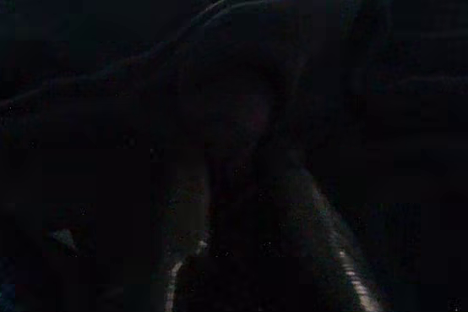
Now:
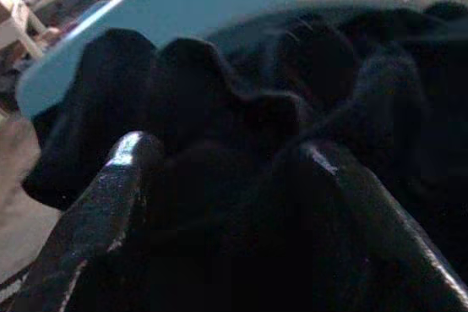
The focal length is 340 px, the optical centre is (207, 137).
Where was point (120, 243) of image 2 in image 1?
on the gripper
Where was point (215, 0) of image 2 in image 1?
out of view
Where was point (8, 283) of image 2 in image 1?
out of view
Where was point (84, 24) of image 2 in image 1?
out of view
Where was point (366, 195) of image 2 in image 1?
on the gripper
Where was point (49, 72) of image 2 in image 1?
out of view
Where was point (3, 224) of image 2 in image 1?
out of view
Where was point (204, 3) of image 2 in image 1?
out of view
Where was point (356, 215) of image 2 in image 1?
on the gripper
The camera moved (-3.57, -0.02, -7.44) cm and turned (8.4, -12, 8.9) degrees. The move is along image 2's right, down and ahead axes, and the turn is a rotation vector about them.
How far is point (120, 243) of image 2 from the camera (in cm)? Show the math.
In image 1: it moves with the camera, so can't triangulate
Depth ≈ 5.8 cm
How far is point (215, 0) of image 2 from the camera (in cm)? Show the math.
In image 1: out of view, so can't triangulate
Depth ≈ 40.8 cm
